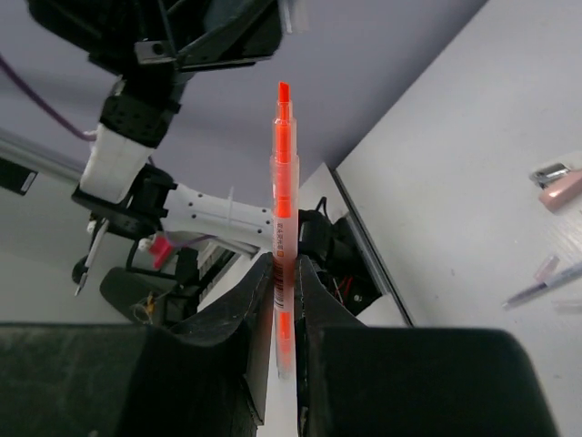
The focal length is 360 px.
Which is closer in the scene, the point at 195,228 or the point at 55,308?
the point at 195,228

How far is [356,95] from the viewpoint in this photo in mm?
764

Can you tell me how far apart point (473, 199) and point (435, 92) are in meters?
0.259

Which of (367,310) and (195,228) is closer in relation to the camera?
(195,228)

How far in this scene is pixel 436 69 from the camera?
0.684 m

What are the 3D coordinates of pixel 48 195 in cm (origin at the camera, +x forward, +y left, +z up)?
(231.4, 164.1, 13.5)

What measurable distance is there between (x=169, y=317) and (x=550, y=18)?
2642 millimetres

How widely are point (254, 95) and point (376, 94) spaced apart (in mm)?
263

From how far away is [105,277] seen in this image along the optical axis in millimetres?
2564

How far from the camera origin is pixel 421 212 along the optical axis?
22.49 inches

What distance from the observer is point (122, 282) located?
2553mm

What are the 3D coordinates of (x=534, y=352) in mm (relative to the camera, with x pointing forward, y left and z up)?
(373, -249, -145)

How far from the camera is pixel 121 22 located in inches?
10.00

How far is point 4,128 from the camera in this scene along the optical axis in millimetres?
653

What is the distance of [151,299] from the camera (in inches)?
102.01

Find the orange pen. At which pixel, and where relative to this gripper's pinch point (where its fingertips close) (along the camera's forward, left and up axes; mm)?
(283, 182), offset (-27, -1, 30)

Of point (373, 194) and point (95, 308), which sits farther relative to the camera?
point (95, 308)

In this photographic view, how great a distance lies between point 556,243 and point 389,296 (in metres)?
0.229
